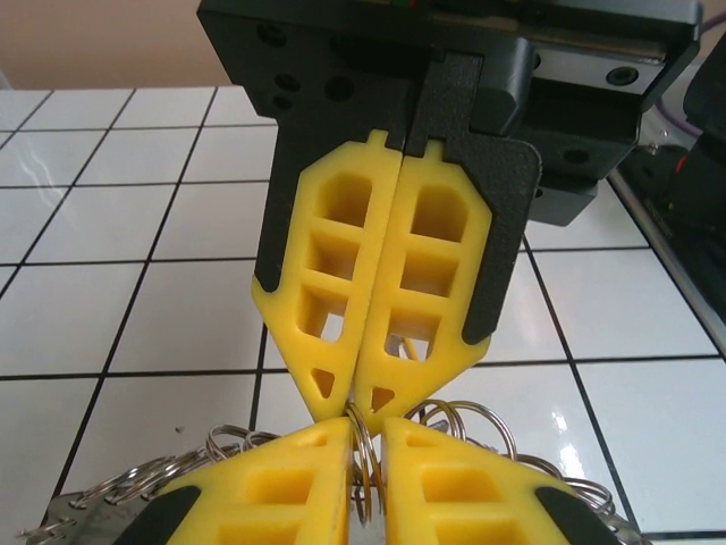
Prompt: What's the 3D distance the spot at 343,422 to the spot at 142,172? [centimetres]
Response: 42.2

Prompt: What's the 3D distance the spot at 276,430 to the spot at 500,127? [centimetres]
Response: 22.4

Prompt: What's the 3D distance the spot at 93,480 to the spot at 452,324? [centimetres]
Response: 24.6

